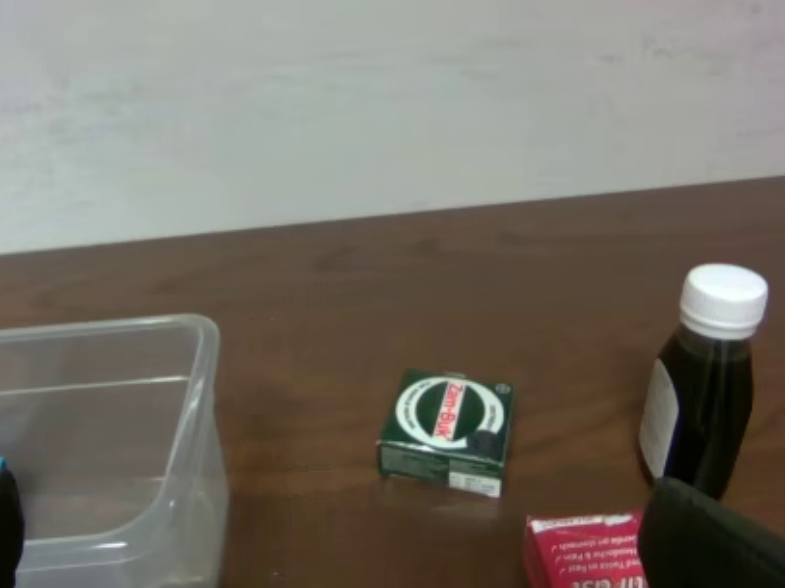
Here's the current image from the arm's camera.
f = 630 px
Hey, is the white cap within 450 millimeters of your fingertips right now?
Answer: Yes.
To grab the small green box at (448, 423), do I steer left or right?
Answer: From what I can see, right.
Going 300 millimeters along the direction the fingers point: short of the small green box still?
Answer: No.
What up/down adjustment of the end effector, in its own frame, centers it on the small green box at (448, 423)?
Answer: Go 121 millimeters down.
